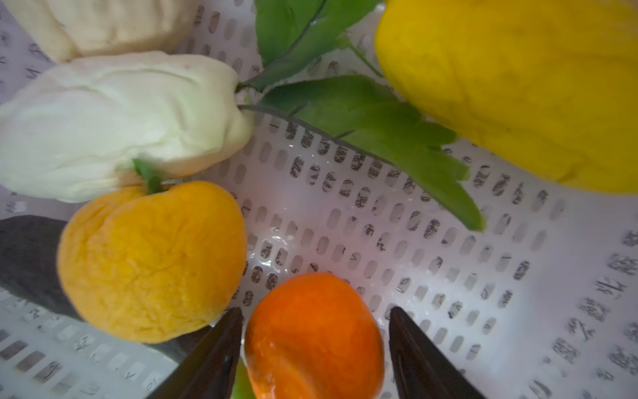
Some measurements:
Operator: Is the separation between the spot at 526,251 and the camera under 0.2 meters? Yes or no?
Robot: Yes.
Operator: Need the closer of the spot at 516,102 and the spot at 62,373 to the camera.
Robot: The spot at 516,102.
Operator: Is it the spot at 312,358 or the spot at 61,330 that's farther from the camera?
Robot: The spot at 61,330.
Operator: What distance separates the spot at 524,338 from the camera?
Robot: About 0.115 meters.
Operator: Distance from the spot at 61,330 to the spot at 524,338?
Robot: About 0.242 meters.
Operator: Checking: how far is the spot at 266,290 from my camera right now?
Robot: About 0.135 meters.
